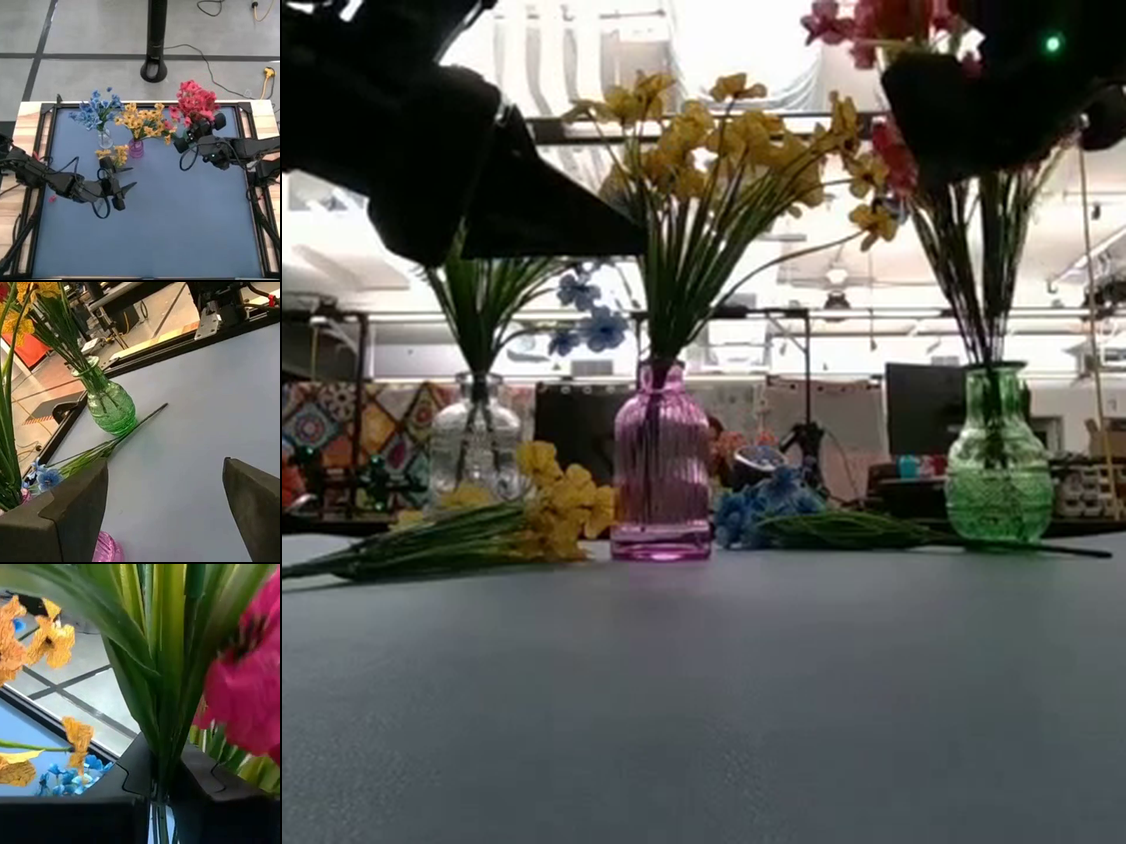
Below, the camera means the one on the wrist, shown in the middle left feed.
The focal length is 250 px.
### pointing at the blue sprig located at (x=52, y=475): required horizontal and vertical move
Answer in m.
The move is 0.138 m left and 0.132 m down.

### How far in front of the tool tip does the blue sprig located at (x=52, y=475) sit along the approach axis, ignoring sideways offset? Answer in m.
0.209 m or so.

